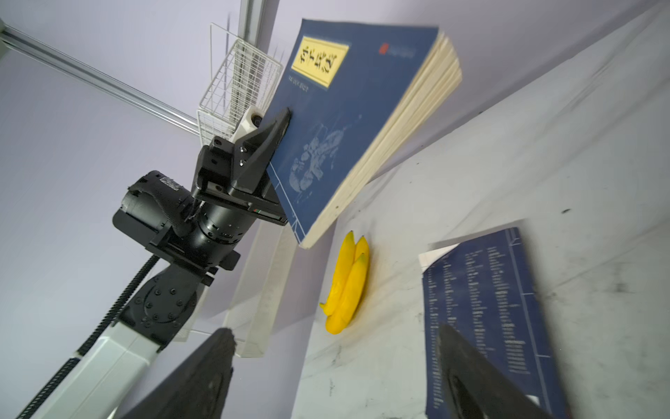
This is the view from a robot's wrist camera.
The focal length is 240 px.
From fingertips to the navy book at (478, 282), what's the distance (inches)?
10.0 inches.
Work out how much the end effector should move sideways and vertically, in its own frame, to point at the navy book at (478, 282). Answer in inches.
Right 6.9 inches and down 4.5 inches.
